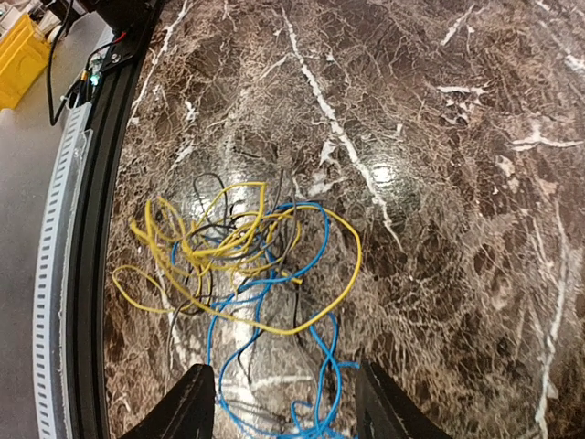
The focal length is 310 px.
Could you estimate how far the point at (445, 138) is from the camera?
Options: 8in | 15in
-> 8in
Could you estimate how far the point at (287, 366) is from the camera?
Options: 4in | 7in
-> 7in
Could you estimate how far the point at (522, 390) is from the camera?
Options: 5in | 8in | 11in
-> 5in
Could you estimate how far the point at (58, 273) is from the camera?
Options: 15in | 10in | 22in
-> 10in
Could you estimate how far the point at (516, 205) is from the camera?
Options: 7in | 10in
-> 7in
